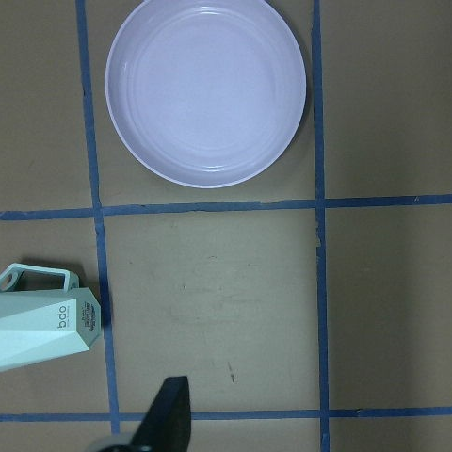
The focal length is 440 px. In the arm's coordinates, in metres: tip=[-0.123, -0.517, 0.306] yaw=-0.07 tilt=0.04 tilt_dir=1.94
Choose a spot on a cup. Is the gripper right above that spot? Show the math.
Cup: at (40, 327)
Going straight down, the gripper lands at: (305, 258)
Gap right in the picture ≈ -0.260 m
Gap up in the picture ≈ -0.052 m
Picture right, in the arm's axes = (cos(yaw), sin(yaw)) = (cos(-0.07), sin(-0.07)) = (0.998, -0.070)
Picture up, in the arm's axes = (-sin(yaw), cos(yaw)) = (0.070, 0.998)
Move = gap right × picture right + gap up × picture up = -0.260 × (0.998, -0.070) + (-0.052) × (0.070, 0.998) = (-0.263, -0.034) m
Target = tip + move = (-0.123, -0.517) + (-0.263, -0.034) = (-0.386, -0.551) m
Length of the move = √((-0.263)² + (-0.034)²) = 0.265 m
Lined up (within 0.02 m)? 0.265 ≥ 0.02, so no
